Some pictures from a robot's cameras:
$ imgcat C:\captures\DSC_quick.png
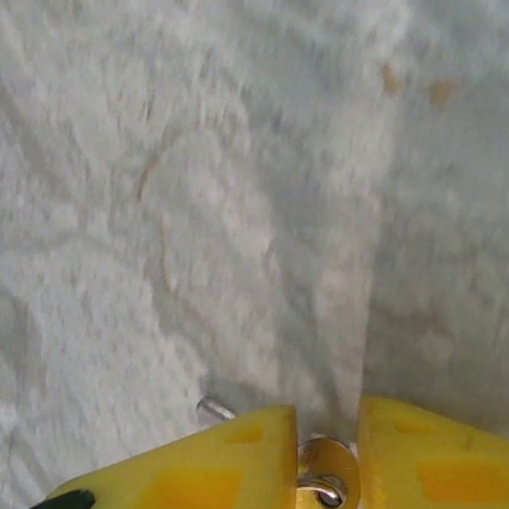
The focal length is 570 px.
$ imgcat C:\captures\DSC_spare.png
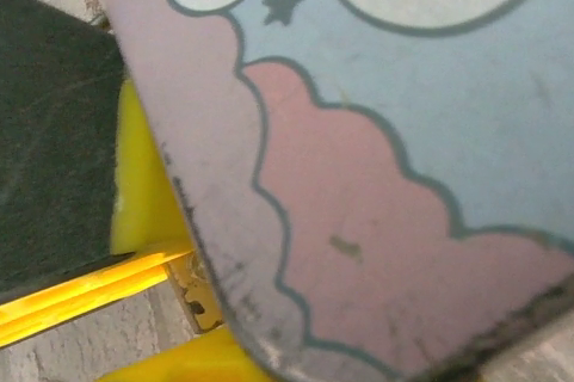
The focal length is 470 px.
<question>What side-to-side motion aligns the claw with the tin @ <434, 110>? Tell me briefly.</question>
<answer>Roughly 0.5 inches to the right.</answer>
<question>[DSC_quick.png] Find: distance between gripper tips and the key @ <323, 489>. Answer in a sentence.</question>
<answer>It measures 0.4 inches.</answer>
